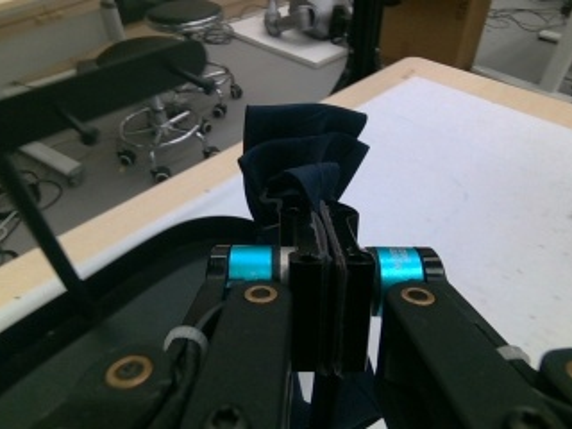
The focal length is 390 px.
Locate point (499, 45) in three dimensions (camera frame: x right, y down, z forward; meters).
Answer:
(1.265, -1.001, 2.312)

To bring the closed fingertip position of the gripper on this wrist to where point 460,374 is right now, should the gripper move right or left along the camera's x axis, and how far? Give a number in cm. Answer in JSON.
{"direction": "right", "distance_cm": 1.7}

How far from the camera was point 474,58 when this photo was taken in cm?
197.7

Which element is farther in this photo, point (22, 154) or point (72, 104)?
point (22, 154)

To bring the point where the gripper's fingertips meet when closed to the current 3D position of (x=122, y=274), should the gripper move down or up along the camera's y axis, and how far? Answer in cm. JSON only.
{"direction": "down", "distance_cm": 4.3}

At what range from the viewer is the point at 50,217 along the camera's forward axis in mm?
1341

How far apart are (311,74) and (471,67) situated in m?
0.820

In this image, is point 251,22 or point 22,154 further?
point 251,22

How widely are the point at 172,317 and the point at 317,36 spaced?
2.363 meters

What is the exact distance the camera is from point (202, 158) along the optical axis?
1558mm

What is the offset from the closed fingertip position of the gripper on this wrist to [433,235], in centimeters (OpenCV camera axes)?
(13.1, 1.2, 25.2)

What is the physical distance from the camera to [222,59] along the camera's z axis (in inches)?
90.70

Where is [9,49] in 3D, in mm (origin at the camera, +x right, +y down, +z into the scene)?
(-1028, -616, 1409)

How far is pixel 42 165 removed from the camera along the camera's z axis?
1545 mm

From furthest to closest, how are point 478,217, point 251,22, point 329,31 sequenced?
1. point 251,22
2. point 329,31
3. point 478,217

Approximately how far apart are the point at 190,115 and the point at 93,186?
20.84 inches

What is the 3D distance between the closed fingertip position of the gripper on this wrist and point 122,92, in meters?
0.152

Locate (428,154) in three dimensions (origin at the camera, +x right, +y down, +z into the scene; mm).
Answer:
(167, -70, 459)

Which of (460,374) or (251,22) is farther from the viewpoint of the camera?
(251,22)

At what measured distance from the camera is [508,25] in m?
2.543

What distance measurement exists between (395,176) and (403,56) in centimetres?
185.7

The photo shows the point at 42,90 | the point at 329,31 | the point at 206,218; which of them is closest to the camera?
the point at 42,90

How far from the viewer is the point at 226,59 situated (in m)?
2.302

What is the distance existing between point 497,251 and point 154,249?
0.305m

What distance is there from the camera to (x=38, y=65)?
4.943 feet

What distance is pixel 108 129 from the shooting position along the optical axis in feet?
5.749

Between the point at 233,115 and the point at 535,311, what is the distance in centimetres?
167.4
